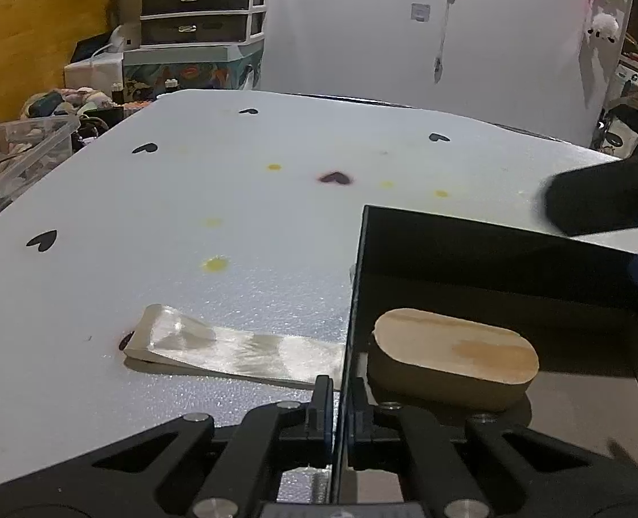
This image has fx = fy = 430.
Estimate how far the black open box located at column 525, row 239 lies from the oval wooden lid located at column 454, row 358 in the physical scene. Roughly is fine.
Measured in 3D, the distance from the oval wooden lid located at column 454, row 358 to the black open box located at column 525, row 239 is 81 millimeters.
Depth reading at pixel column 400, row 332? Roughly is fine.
The z-distance from the camera to pixel column 400, row 332 is 209 millimeters.
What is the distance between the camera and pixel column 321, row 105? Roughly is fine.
The depth of pixel column 321, row 105 is 593 millimeters.
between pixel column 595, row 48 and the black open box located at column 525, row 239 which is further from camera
Of the two, pixel column 595, row 48 and the black open box located at column 525, row 239, the farther is pixel column 595, row 48.
